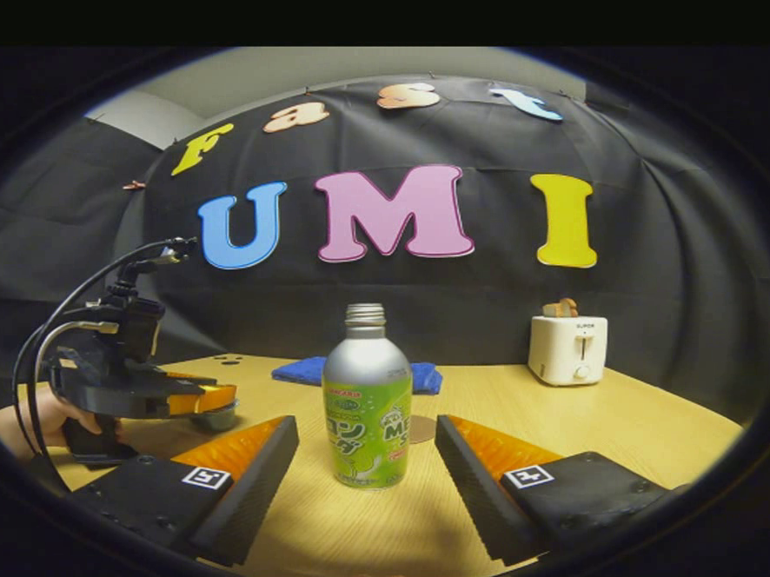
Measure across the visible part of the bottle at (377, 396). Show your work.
True size ≈ 6.5 cm
Opposite edges: (323, 396), (412, 396)
Size in the image = 412 − 323 = 89 px
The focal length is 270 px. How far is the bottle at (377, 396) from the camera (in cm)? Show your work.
Depth = focal length × true size / size in the image = 270 × 6.5 / 89 = 19.7 cm
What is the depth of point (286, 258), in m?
0.684
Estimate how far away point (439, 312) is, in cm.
63.8
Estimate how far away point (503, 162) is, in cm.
50.0
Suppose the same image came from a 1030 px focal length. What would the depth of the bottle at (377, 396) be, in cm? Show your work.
Depth = focal length × true size / size in the image = 1030 × 6.5 / 89 = 75.2 cm
